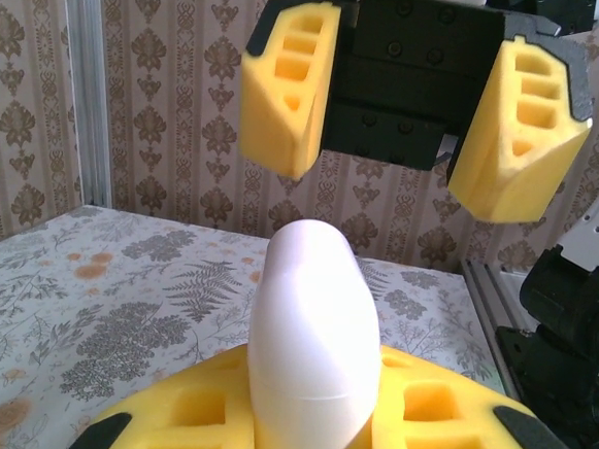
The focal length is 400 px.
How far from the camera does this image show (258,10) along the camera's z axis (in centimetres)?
64.9

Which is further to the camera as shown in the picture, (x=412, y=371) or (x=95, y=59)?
(x=95, y=59)

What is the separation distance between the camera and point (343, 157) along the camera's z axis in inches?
27.58

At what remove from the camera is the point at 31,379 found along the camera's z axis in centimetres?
37.1

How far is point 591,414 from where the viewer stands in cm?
39.1

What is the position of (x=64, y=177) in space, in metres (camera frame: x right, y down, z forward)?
(-0.444, -0.089, 0.756)

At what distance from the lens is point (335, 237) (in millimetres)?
84

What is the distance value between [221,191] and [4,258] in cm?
35.8

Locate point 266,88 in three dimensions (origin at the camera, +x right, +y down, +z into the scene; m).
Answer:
(-0.009, -0.039, 0.113)

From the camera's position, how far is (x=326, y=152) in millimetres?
705

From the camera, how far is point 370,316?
0.211 feet

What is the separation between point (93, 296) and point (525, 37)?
1.708 feet

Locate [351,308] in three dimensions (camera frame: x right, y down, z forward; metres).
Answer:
(0.008, 0.013, 0.062)

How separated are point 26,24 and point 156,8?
200 millimetres

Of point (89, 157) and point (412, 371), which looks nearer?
point (412, 371)

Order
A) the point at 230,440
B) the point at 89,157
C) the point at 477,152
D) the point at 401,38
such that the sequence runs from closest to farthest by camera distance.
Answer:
the point at 230,440 → the point at 477,152 → the point at 401,38 → the point at 89,157

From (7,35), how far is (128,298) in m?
0.446

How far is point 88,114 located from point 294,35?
76.2cm

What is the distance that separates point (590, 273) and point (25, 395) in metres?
0.513

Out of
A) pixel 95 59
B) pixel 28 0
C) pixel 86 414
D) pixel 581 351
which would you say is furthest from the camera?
pixel 95 59

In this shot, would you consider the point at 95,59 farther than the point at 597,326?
Yes

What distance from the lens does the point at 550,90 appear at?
118 millimetres

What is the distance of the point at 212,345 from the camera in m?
0.449
